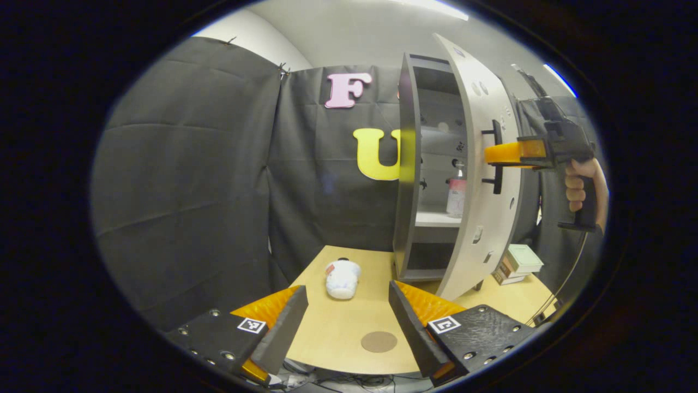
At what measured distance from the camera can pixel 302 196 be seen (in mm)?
955

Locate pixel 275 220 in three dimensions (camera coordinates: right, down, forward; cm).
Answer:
(-44.1, 14.6, 98.1)

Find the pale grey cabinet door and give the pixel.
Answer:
(479,164)

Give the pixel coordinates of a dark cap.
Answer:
(343,258)

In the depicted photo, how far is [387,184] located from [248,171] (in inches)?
28.97

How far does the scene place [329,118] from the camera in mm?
899

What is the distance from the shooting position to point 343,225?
0.959m

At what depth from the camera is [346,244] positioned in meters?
0.982

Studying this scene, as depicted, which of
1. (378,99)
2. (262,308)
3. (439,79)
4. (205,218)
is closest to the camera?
(262,308)

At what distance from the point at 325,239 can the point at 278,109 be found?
990 millimetres

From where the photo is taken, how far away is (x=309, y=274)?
695mm

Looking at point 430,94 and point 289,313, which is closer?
point 289,313

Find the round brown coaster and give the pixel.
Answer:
(378,341)

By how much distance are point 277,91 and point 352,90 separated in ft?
1.719

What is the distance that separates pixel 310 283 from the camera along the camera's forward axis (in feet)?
2.084

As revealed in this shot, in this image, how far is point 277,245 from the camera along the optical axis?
3.345 ft

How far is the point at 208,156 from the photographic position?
22.30 inches

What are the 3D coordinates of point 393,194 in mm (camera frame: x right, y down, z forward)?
(235, -26, 873)

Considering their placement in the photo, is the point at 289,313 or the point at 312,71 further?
the point at 312,71

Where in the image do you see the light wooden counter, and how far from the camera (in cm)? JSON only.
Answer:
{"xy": [337, 328], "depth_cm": 39.1}

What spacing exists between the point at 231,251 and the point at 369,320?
708 mm
